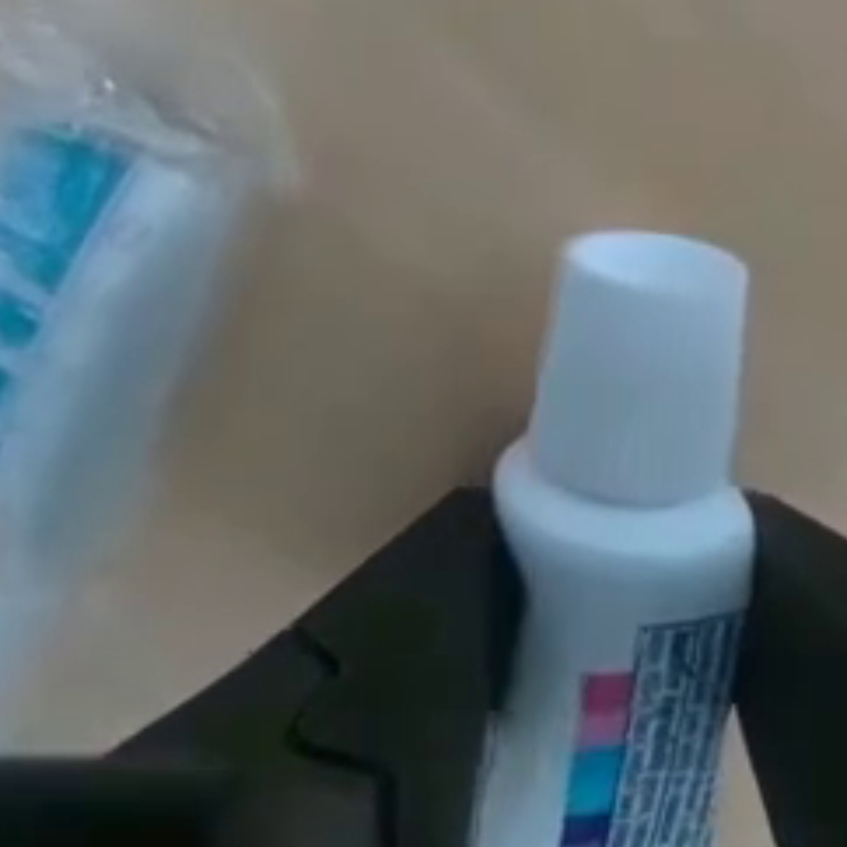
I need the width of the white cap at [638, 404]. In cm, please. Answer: About 1.6 cm.
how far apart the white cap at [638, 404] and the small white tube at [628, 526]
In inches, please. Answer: About 0.4 in.
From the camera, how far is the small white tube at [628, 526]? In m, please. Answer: About 0.090 m.
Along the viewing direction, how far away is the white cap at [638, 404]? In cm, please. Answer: About 8.9 cm.
